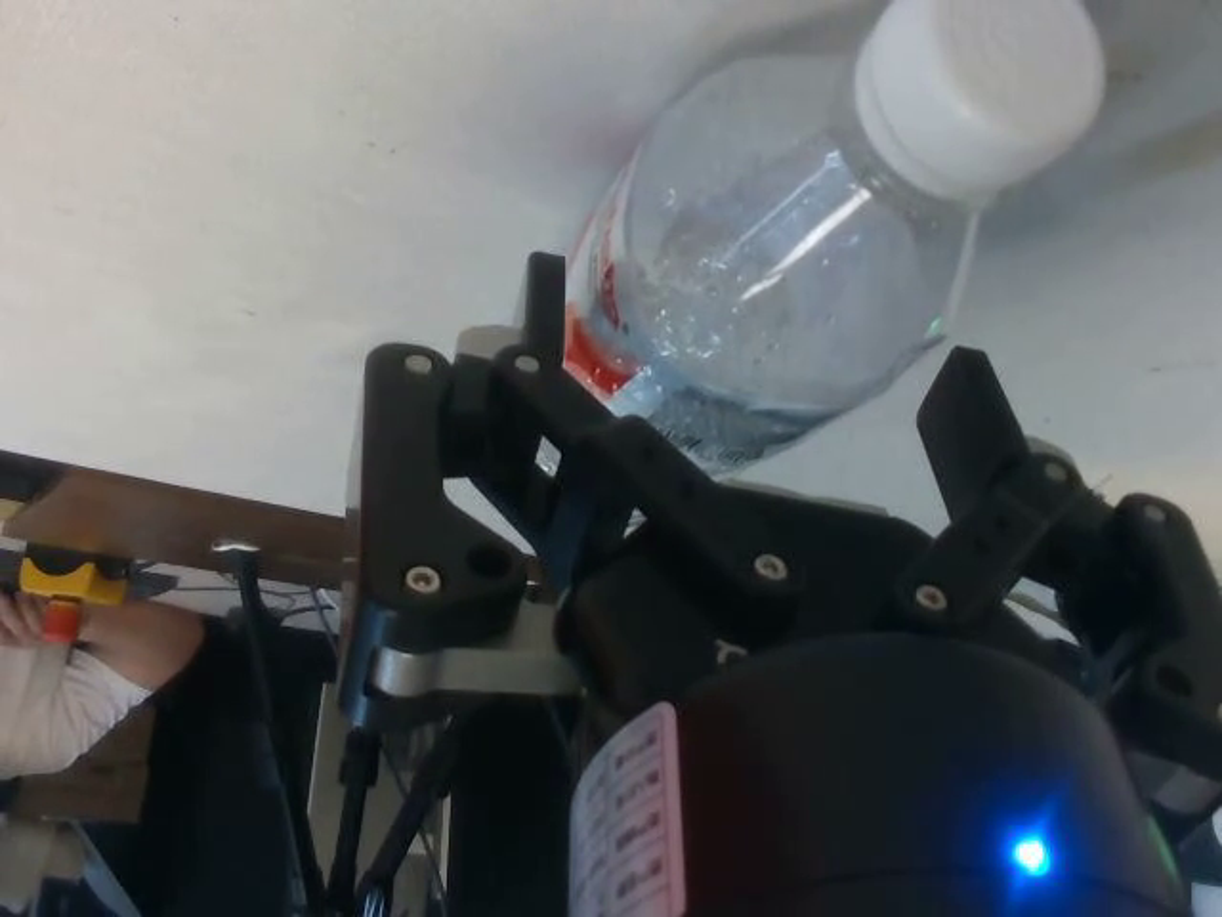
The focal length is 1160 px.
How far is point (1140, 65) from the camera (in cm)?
21.2
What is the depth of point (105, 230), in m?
0.320
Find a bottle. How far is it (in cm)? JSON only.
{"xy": [781, 251], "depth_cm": 19.3}
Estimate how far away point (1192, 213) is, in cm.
26.1
